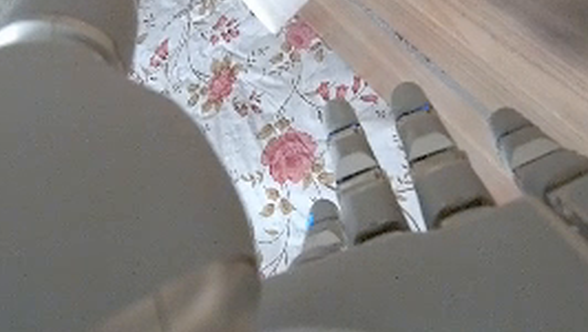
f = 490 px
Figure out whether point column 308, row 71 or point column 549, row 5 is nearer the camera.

Looks like point column 549, row 5.

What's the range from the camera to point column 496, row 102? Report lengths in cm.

31.1 cm from the camera.

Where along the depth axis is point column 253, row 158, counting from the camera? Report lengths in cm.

The depth is 73.9 cm.

